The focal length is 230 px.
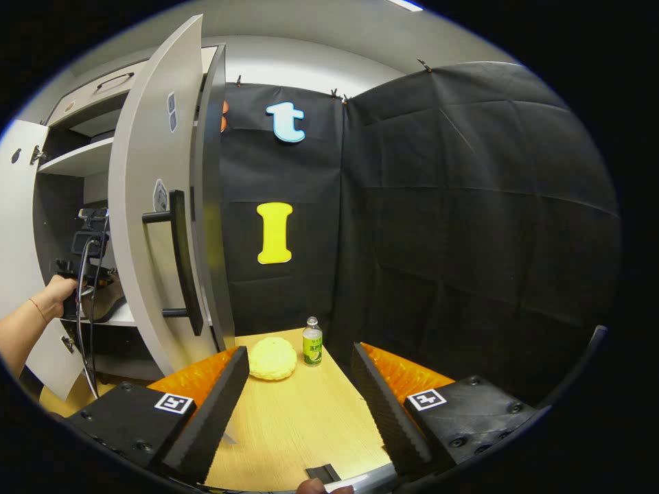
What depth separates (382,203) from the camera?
0.94 metres

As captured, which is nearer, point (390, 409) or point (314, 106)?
point (390, 409)

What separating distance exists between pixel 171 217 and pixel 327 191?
41.90 inches

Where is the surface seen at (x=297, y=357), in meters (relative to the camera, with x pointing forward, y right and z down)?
(0.745, -0.109, 0.480)

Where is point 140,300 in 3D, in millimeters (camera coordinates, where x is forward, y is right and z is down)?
(117, -142, 47)

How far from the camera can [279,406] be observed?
18.82 inches

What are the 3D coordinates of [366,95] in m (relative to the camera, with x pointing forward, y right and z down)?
(0.922, 0.245, -0.932)

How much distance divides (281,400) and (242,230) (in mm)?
821

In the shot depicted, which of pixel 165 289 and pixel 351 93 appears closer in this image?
pixel 165 289

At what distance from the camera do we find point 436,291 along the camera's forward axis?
28.71 inches

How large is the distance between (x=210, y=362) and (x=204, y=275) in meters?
0.30

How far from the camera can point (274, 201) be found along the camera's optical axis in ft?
3.36

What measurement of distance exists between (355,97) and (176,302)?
1380 millimetres

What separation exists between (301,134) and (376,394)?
1204 mm

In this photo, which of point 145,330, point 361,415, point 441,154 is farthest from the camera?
point 441,154

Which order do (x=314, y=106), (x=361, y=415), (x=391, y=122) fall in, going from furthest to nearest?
(x=314, y=106) → (x=391, y=122) → (x=361, y=415)

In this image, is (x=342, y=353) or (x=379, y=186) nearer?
(x=379, y=186)

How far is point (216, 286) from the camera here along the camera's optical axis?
1.397ft

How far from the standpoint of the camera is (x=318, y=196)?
1.13m

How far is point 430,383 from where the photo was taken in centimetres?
8.1

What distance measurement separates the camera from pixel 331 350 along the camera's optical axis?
4.440 feet

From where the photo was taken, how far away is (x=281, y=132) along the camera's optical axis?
3.139 ft

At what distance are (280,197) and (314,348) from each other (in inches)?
30.71
